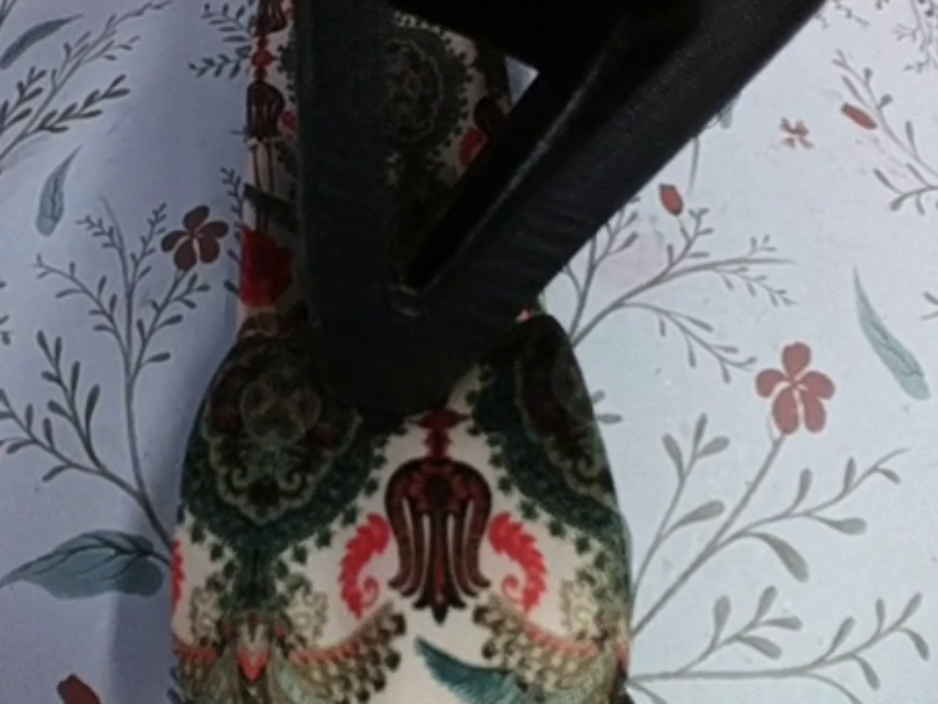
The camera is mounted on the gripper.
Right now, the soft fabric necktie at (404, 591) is 3.5 cm from the gripper tips.
